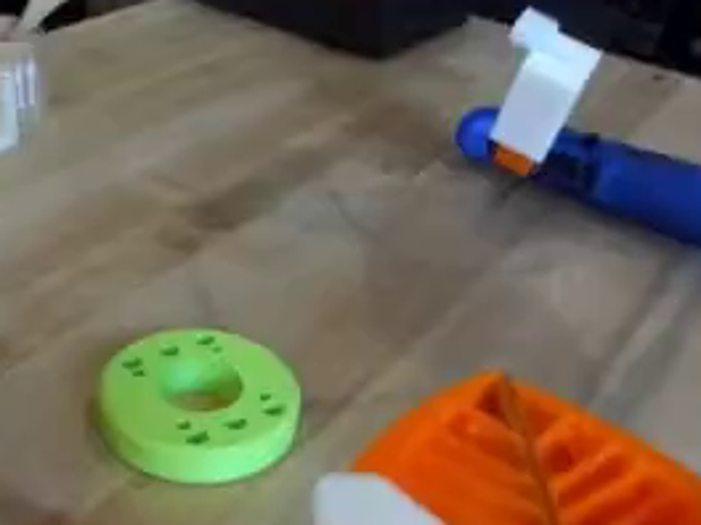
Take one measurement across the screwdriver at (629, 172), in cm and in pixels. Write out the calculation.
Actual size ≈ 4.2 cm
Edges: (618, 213), (636, 149)
Size in the image = √((636 − 618)² + (213 − 149)²) = 66 px
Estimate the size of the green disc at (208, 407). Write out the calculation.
Actual size ≈ 8.6 cm
Edges: (96, 407), (298, 407)
Size in the image = 298 − 96 = 202 px
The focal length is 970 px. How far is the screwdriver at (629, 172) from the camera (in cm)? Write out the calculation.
Distance = focal length × actual size ÷ size in the image = 970 × 4.2 ÷ 66 = 61.7 cm
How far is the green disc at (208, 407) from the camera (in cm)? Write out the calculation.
Distance = focal length × actual size ÷ size in the image = 970 × 8.6 ÷ 202 = 41.3 cm
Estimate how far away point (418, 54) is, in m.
0.845
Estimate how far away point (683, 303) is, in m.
0.552
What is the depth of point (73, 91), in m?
0.721
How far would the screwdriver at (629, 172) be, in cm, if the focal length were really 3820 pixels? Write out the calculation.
Distance = focal length × actual size ÷ size in the image = 3820 × 4.2 ÷ 66 = 243.1 cm
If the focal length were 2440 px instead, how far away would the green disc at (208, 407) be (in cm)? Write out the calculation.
Distance = focal length × actual size ÷ size in the image = 2440 × 8.6 ÷ 202 = 103.9 cm
